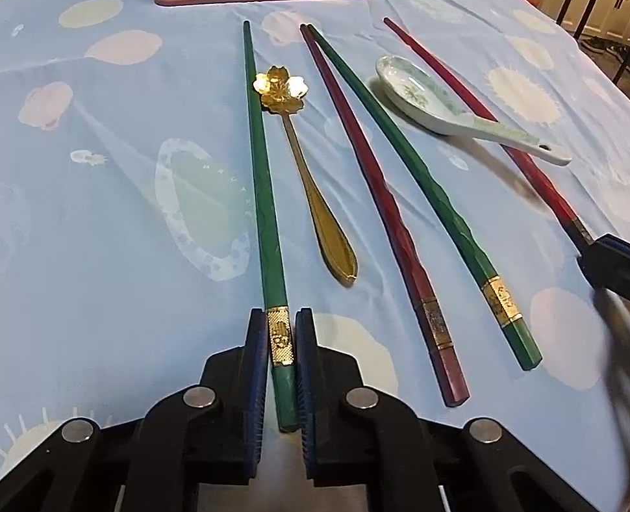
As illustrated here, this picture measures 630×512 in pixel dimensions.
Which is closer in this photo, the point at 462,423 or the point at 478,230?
the point at 462,423

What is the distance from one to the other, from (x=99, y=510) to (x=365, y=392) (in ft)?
0.200

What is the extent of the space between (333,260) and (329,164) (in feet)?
0.165

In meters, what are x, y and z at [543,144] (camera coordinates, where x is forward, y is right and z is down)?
(0.168, 0.114, -0.051)

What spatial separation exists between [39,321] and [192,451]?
8.9 cm

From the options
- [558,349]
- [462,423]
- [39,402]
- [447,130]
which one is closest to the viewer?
[39,402]

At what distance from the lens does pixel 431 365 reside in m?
0.133

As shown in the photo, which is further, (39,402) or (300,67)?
(300,67)

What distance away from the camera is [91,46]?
20.1 cm

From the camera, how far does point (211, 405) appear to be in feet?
0.254

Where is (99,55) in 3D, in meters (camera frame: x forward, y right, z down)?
(0.196, -0.131, -0.121)

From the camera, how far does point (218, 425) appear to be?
0.076 m

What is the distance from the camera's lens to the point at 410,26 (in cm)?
26.6

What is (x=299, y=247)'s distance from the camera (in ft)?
0.492

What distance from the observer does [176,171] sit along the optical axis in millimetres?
160

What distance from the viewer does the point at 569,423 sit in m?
0.126

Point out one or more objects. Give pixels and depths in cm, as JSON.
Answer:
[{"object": "dark red chopstick", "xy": [393, 221], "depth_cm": 16.0}, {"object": "gold flower spoon", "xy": [313, 190], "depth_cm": 16.5}, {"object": "white ceramic spoon", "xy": [436, 106], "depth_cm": 20.6}]

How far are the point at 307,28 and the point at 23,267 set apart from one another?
0.221m
